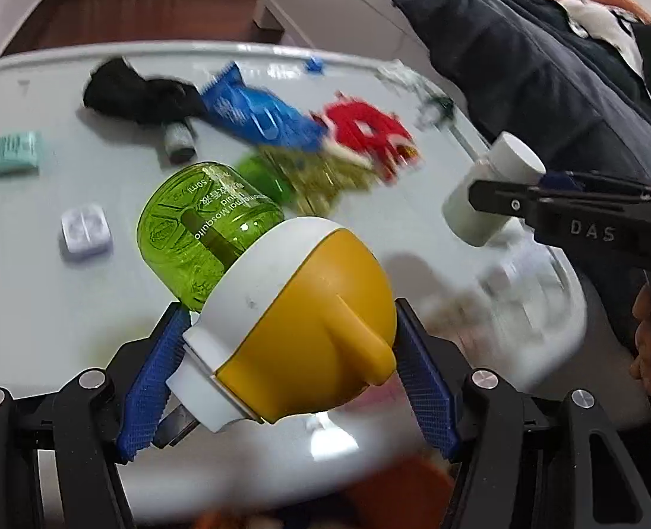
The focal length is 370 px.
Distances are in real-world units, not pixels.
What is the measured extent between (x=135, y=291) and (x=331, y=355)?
162 mm

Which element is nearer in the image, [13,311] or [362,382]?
[362,382]

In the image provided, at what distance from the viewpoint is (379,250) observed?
281mm

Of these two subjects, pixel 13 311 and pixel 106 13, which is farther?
pixel 106 13

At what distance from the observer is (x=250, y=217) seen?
0.359 ft

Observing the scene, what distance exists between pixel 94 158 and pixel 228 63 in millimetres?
209

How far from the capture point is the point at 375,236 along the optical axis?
0.288m

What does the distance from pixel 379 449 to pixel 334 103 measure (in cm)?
34.3

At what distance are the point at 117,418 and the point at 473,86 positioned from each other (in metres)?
0.573

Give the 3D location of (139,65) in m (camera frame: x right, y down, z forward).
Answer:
(-0.204, -0.217, 0.321)

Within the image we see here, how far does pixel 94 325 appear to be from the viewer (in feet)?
0.591

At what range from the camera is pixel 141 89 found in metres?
0.241

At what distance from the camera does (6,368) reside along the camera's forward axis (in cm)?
14.2

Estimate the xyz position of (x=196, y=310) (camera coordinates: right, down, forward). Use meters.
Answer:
(-0.042, 0.016, 0.116)

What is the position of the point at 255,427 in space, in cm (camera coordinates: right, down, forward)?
(-3.6, 8.9, 18.3)

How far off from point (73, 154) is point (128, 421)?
26.6 centimetres

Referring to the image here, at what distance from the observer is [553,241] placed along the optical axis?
0.137m

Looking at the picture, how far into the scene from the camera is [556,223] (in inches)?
5.28

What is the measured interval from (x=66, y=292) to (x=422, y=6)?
1.998 ft

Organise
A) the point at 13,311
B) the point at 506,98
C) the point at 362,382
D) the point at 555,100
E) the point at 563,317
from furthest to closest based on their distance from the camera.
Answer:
the point at 506,98
the point at 555,100
the point at 563,317
the point at 13,311
the point at 362,382

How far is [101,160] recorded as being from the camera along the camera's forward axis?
0.243 meters

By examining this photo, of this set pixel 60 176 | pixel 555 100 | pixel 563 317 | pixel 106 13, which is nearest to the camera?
pixel 60 176
